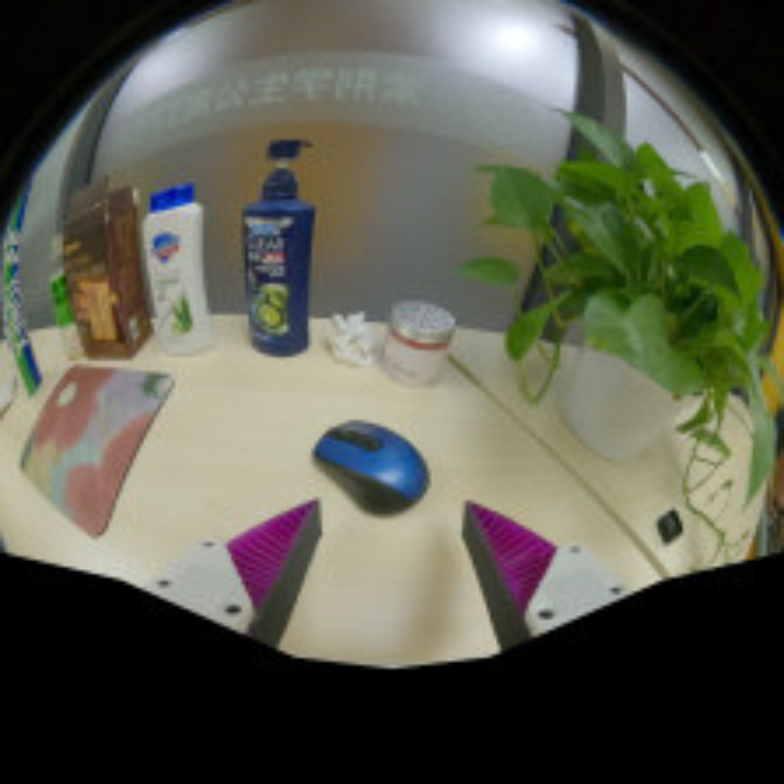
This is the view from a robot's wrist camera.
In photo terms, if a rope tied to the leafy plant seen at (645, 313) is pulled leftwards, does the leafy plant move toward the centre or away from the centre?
toward the centre
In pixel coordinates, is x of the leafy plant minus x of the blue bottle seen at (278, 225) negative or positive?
positive
